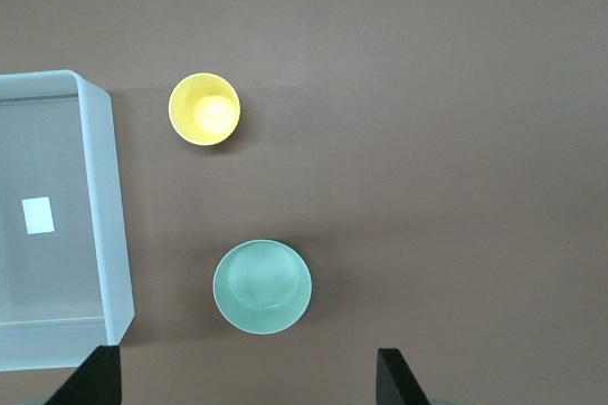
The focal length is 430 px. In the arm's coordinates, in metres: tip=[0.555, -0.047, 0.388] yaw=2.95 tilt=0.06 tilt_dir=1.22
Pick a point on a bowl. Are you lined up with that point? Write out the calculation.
Bowl: at (260, 280)
Going straight down, the gripper lands at: (273, 195)
Offset right in the picture ≈ -0.019 m
Offset up in the picture ≈ -0.113 m
Picture right, in the arm's axes = (cos(yaw), sin(yaw)) = (cos(2.95), sin(2.95)) = (-0.982, 0.190)
Picture up, in the arm's axes = (-sin(yaw), cos(yaw)) = (-0.190, -0.982)
Move = offset right × picture right + offset up × picture up = -0.019 × (-0.982, 0.190) + (-0.113) × (-0.190, -0.982) = (0.040, 0.107) m
New position = tip + move = (0.555, -0.047) + (0.040, 0.107) = (0.595, 0.060) m
Length of the move = √(0.040² + 0.107²) = 0.114 m
Lined up (within 0.02 m)? 0.114 ≥ 0.02, so no
